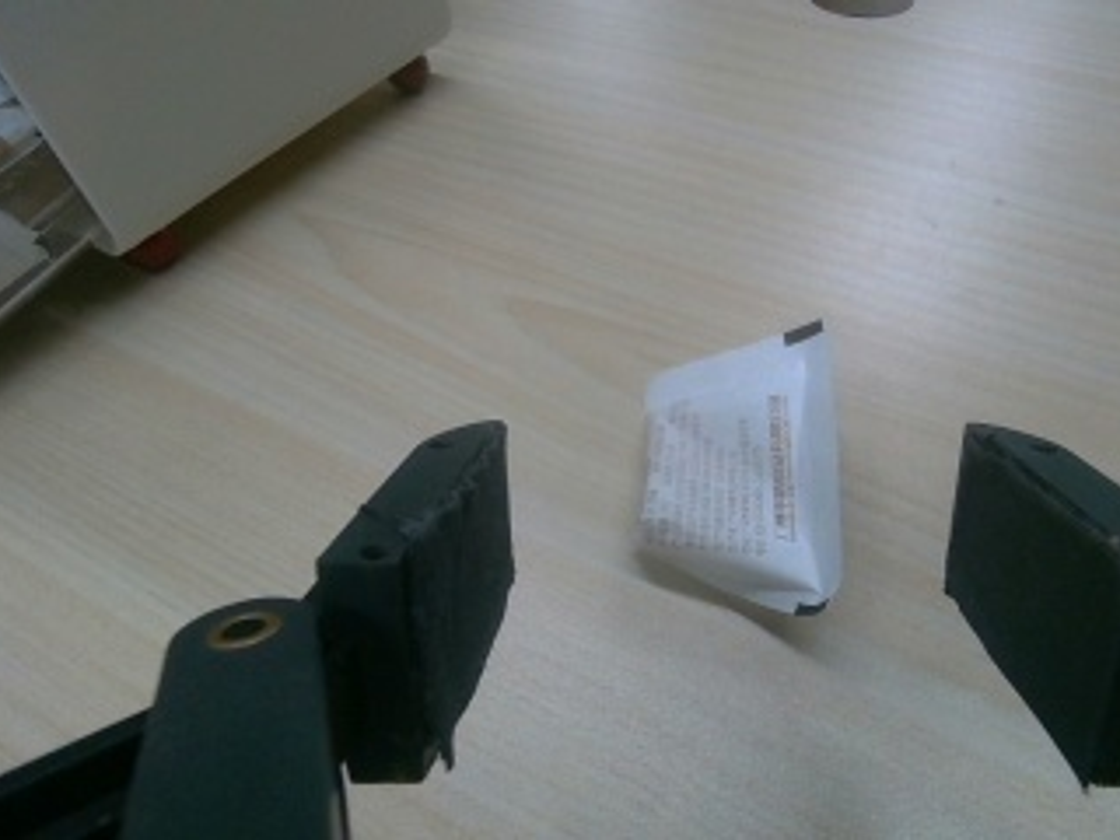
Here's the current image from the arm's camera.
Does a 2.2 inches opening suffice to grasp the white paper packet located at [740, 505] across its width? Yes.
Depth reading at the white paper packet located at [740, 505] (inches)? The depth is 6.4 inches.
